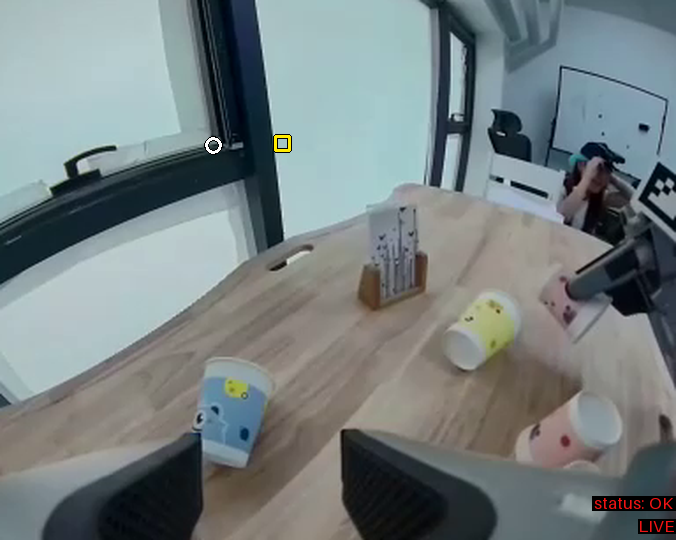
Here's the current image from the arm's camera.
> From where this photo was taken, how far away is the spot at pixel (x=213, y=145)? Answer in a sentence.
The depth is 63.6cm.
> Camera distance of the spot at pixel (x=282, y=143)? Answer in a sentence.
I'd say 81.4cm.
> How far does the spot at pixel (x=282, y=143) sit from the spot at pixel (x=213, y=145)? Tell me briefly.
Around 24.4cm, point to point.
